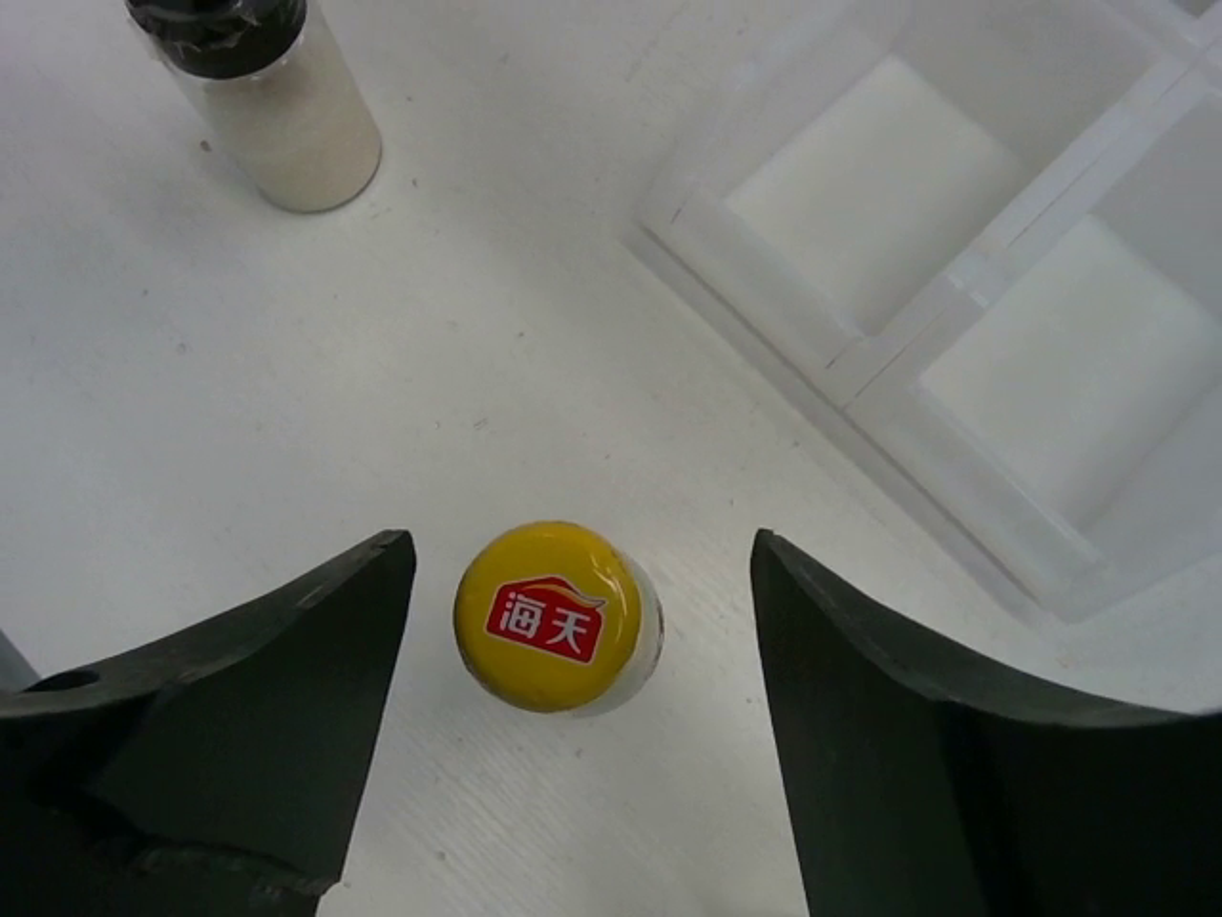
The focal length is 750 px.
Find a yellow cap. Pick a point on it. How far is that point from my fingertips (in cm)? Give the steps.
Where the fingertips would meet: pixel (579, 553), depth ≈ 14.9 cm
Yellow cap: pixel (548, 597), depth ≈ 12.7 cm
Ahead = object depth − fingertip depth = 12.7 − 14.9 = -2.2 cm
Right of the fingertips ≈ -0.4 cm
Down from the fingertips ≈ 0.5 cm
Straight-line distance = √(ahead² + right² + down²) = √((-2.2)² + (-0.4)² + 0.5²) = 2.3 cm
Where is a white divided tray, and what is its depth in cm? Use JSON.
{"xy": [951, 201], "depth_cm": 35.3}
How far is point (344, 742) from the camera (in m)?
0.116
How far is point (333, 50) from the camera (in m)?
0.299
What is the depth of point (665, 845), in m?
0.292
